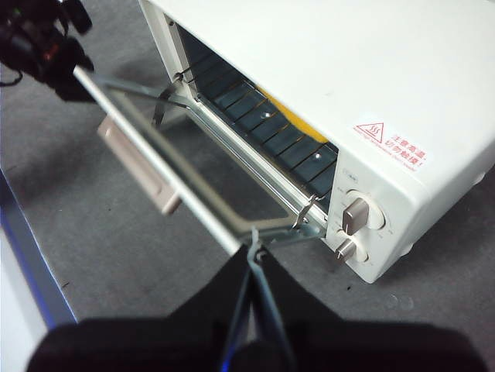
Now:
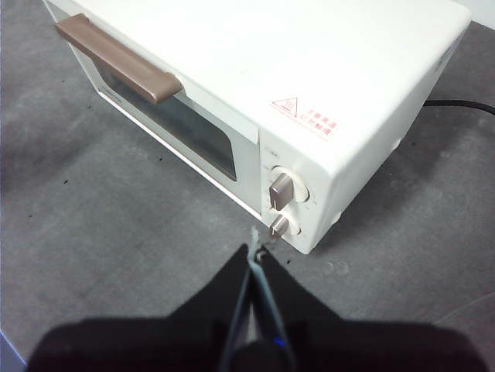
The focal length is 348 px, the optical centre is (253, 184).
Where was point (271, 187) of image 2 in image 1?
[346, 211]
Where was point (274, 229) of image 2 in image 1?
[341, 253]
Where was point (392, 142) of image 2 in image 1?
[476, 176]
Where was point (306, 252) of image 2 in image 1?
[370, 281]
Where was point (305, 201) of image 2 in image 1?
[379, 228]
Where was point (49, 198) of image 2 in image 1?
[128, 195]
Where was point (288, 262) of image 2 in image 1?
[349, 288]
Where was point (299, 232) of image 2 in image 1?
[366, 259]
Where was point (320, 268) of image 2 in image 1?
[382, 299]
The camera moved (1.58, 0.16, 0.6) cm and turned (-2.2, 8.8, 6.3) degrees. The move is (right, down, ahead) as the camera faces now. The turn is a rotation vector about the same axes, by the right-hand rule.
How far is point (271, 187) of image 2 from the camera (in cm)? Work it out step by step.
Match in image 1: (346, 211)
Lens distortion: small
Without the rotation = (346, 211) rotated by (2.2, -8.8, -6.3) degrees = (292, 190)
Shift in x = 292 - 271 = 21 px
Pixels from centre = 292 - 253 = 39 px
Depth = (focal length * move right - pixels from centre * move ahead) / shift = (348 * 1.58 - 39 * 0.6) / 21 = (549.84 - 23.4) / 21 = 526.44 / 21 = 25.1 cm
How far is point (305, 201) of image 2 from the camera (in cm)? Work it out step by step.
Match in image 1: (379, 228)
Lens distortion: small
Without the rotation = (379, 228) rotated by (2.2, -8.8, -6.3) degrees = (324, 202)
Shift in x = 324 - 305 = 19 px
Pixels from centre = 324 - 253 = 71 px
Depth = (focal length * move right - pixels from centre * move ahead) / shift = (348 * 1.58 - 71 * 0.6) / 19 = (549.84 - 42.6) / 19 = 507.24 / 19 = 26.7 cm
